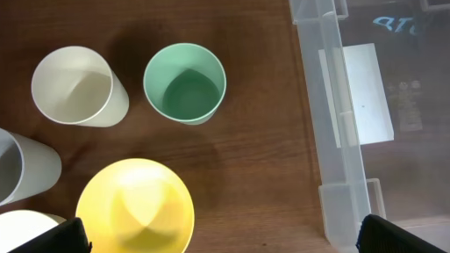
Operator: To correct an aim that landed on the white cup at (2, 167) when the green cup at (185, 73) was the target, which way in the image should it move, left or right? Return JSON.
Robot: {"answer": "right"}
Operator: A vertical line sweeps across the photo from right to left. Which does it reach last, the green cup at (185, 73) or the white cup at (2, 167)? Return JSON.
Robot: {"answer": "the white cup"}
Operator: After mirroring the image top-to-bottom, is the yellow bowl at (134, 206) on the right or left side? Return JSON.
Robot: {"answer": "left"}
Operator: If a horizontal line sweeps up the photo from its bottom edge, which would it touch first, the green cup at (185, 73) or the white cup at (2, 167)? Return JSON.
Robot: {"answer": "the white cup"}
Operator: Dragging the yellow bowl at (134, 206) to the right in the image: away from the centre or toward the centre? Return JSON.
Robot: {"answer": "toward the centre"}
